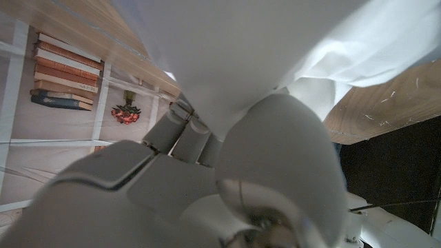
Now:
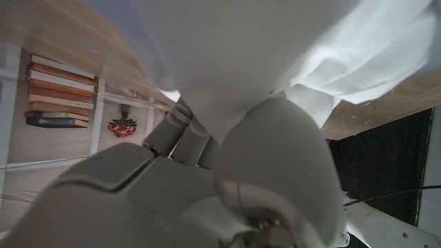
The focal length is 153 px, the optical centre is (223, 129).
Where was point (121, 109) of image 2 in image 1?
[126, 95]
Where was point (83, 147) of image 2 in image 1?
[86, 129]
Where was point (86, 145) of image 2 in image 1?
[89, 128]
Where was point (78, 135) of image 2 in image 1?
[82, 117]
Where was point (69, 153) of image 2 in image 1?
[72, 135]
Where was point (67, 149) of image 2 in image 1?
[70, 131]
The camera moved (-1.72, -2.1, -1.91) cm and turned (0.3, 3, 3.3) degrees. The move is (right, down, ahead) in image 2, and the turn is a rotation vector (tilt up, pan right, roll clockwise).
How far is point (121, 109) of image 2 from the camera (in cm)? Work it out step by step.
Match in image 1: (126, 95)
Lens distortion: small
Without the rotation = (126, 95) rotated by (-0.3, -3, -3.3) degrees = (113, 101)
Parallax in x = 113 - 121 = -8 px, too small to triangulate
Estimated depth: about 53.9 cm
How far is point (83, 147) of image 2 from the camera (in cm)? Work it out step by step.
Match in image 1: (86, 129)
Lens distortion: small
Without the rotation = (86, 129) rotated by (-0.3, -3, -3.3) degrees = (71, 138)
Parallax in x = 71 - 83 = -12 px
Pixels from centre = 71 - 223 = -152 px
Depth = (focal length * move right - pixels from centre * move ahead) / parallax = (153 * (-1.72) - (-152) * (-1.91)) / (-12) = (-263.16 - 290.32) / (-12) = -553.48 / (-12) = 46.1 cm
